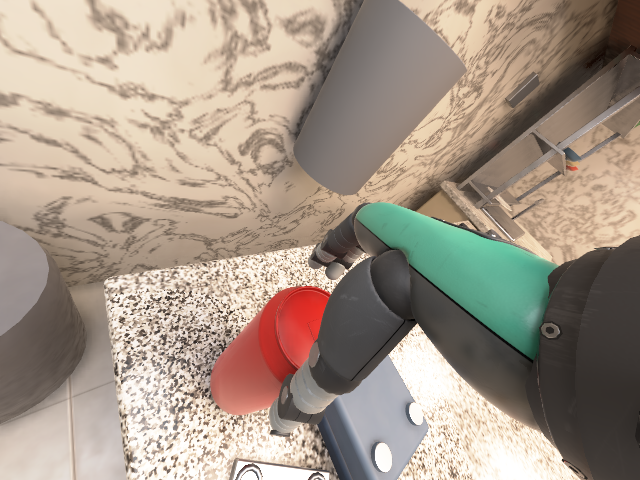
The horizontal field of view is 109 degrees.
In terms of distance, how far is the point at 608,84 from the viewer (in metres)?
1.361

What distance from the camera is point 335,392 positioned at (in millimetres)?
112

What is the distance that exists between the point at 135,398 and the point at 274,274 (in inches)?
10.22

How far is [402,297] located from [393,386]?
352 millimetres

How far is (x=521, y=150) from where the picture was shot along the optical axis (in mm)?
1650

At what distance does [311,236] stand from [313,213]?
303 millimetres

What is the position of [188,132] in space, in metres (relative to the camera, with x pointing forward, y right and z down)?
(0.651, -0.375, -0.307)

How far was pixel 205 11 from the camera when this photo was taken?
1.536 feet

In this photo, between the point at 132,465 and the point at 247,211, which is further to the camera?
the point at 247,211

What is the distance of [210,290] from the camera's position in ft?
1.247

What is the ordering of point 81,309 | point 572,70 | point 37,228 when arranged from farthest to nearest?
point 572,70
point 81,309
point 37,228

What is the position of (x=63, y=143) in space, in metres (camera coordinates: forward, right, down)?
(0.539, -0.606, -0.228)

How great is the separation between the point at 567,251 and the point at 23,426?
4657 mm

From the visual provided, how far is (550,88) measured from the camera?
147.7 centimetres

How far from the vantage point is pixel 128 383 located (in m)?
0.269

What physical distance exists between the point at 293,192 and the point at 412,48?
2.379ft

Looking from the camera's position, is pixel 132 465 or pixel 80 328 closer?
pixel 132 465

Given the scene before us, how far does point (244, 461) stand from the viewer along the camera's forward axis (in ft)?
0.884

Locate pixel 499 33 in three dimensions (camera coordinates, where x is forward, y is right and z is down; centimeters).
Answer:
(88.7, 69.7, -80.2)

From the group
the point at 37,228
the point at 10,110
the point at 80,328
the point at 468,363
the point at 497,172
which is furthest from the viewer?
the point at 497,172

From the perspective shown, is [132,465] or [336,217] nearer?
[132,465]

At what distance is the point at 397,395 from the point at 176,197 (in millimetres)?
879

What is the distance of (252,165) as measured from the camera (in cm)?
85.9
